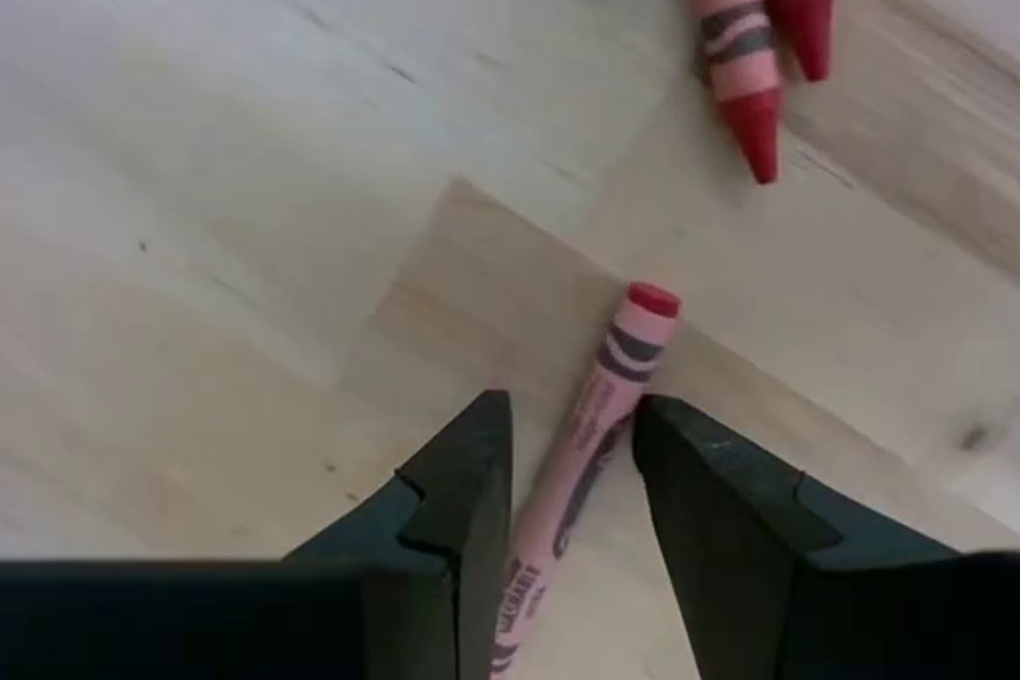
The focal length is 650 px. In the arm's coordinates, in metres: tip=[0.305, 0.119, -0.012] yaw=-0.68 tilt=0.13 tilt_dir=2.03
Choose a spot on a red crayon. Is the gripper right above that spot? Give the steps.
Red crayon: pixel (583, 460)
Going straight down, the gripper lands at: (593, 427)
Error right in the image ≈ -0.002 m
Error up in the image ≈ -0.005 m
Image right, in the arm's axes = (cos(yaw), sin(yaw)) = (cos(-0.68), sin(-0.68)) = (0.778, -0.629)
Image up, in the arm's axes = (-sin(yaw), cos(yaw)) = (0.629, 0.778)
Move = error right * image right + error up * image up = -0.002 * (0.778, -0.629) + (-0.005) * (0.629, 0.778) = (-0.005, -0.003) m
Target = tip + move = (0.305, 0.119) + (-0.005, -0.003) = (0.300, 0.116) m
Length of the move = sqrt((-0.005)^2 + (-0.003)^2) = 0.006 m
Lined up (within 0.02 m)? 0.006 < 0.02, so yes
